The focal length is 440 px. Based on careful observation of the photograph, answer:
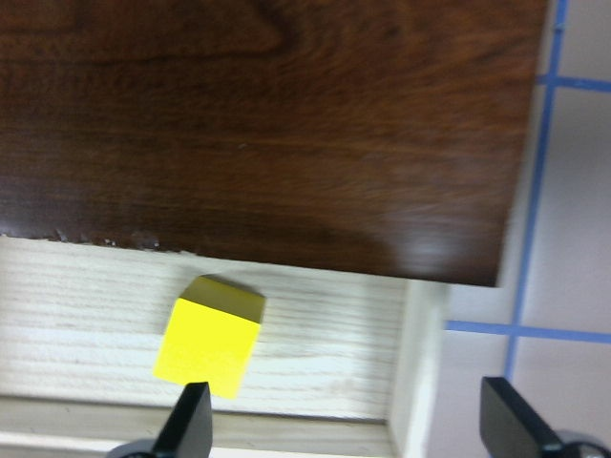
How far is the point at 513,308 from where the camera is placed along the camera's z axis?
0.442 m

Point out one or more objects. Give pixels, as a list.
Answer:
- block (209, 347)

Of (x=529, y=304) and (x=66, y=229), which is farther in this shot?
(x=529, y=304)

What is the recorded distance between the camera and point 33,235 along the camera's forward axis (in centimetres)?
21.0

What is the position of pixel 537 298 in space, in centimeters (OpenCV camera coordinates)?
(22.8, 7.0, 44.1)

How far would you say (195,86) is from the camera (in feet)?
0.673

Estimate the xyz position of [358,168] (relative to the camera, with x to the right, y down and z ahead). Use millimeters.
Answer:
(23, -29, 212)

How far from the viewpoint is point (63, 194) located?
20.7cm

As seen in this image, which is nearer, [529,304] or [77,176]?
[77,176]

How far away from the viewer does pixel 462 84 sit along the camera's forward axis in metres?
0.211

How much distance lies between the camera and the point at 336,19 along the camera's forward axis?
0.205 metres

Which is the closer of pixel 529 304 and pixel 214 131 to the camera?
pixel 214 131

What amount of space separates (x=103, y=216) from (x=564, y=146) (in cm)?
41.9

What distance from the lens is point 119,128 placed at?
0.205 m

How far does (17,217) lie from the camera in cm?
20.8

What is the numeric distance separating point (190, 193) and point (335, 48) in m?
0.096

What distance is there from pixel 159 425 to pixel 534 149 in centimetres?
40.4

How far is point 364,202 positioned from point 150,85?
114mm
